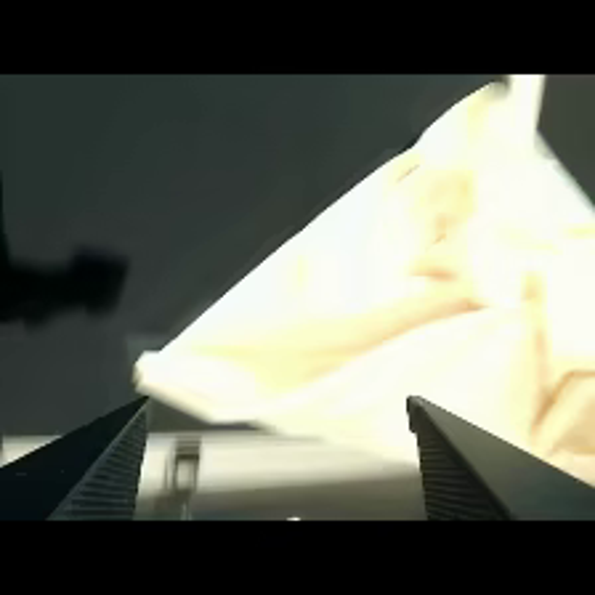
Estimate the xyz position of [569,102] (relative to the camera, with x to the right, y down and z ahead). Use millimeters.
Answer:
(198, -139, 432)

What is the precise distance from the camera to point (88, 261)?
32.0cm

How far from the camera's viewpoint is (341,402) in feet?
1.18

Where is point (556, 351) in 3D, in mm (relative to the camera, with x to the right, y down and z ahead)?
(187, 30, 427)

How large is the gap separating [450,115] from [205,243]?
0.18 m

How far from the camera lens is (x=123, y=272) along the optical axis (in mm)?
327

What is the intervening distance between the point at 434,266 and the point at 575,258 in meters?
0.12

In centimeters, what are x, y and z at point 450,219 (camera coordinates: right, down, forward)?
(10.5, -5.4, 38.9)

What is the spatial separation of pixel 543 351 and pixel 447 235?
11.2 cm

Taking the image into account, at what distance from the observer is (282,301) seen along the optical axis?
0.35 metres

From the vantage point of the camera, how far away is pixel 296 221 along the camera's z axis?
0.36m

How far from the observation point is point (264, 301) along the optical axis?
0.35m

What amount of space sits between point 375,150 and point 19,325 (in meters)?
0.22

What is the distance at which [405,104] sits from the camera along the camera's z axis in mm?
383

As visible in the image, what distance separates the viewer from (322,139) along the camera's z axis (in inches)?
14.39

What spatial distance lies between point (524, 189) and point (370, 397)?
178 millimetres

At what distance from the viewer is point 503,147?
411 mm

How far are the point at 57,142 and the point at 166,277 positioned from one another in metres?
0.09
